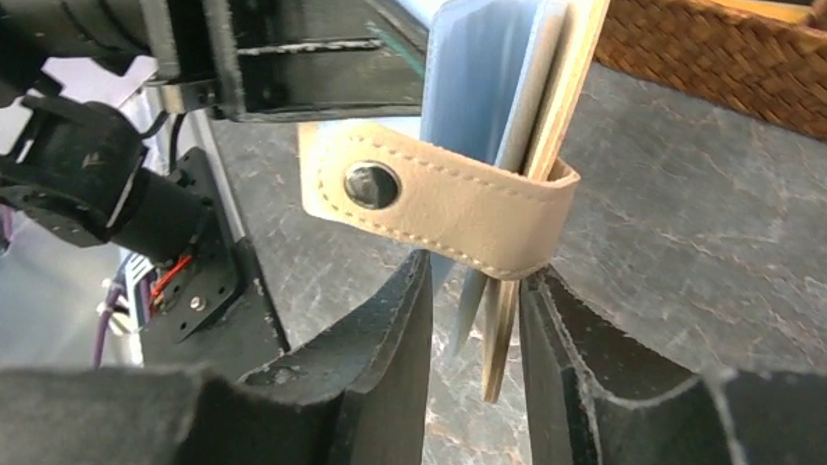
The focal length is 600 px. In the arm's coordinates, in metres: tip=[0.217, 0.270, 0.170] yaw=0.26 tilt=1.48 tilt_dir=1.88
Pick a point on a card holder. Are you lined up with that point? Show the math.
Card holder: pixel (433, 203)
Going straight down, the gripper lands at: (475, 260)
Gap right in the image ~ 0.010 m (measured parallel to the ground, though from here the point appears left of the landing spot)
Gap up in the image ~ -0.008 m (measured parallel to the ground, though from here the point appears above the landing spot)
Image right, in the arm's axes = (cos(yaw), sin(yaw)) = (cos(0.26), sin(0.26)) = (0.966, 0.257)
Image up, in the arm's axes = (-sin(yaw), cos(yaw)) = (-0.257, 0.966)
Move = gap right * image right + gap up * image up = 0.010 * (0.966, 0.257) + (-0.008) * (-0.257, 0.966) = (0.012, -0.005) m
New position = tip + move = (0.217, 0.270) + (0.012, -0.005) = (0.229, 0.265) m
Distance to move = sqrt(0.012**2 + (-0.005)**2) = 0.013 m
Lined up (within 0.02 m)? 0.013 < 0.02, so yes
